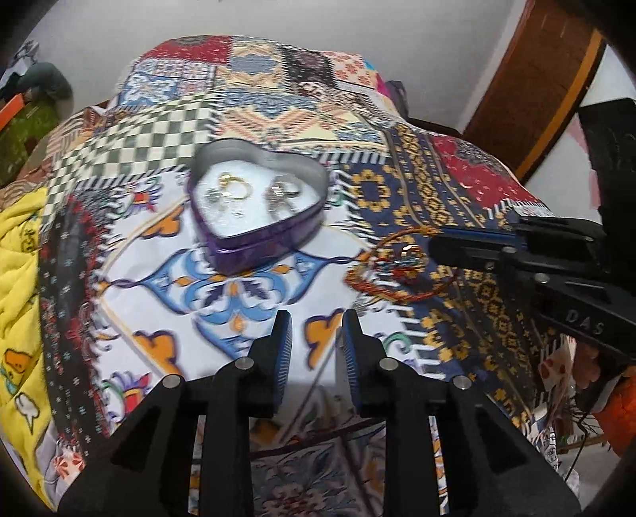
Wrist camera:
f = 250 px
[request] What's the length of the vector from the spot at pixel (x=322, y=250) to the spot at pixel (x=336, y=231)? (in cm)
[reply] 2 centimeters
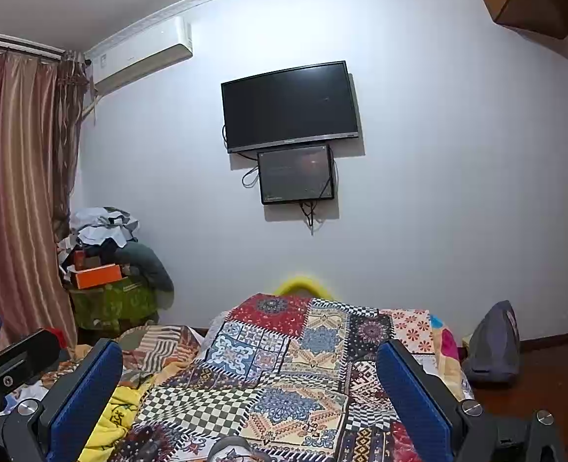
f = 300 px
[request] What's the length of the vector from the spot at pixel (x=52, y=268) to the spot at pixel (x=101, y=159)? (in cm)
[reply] 89 centimeters
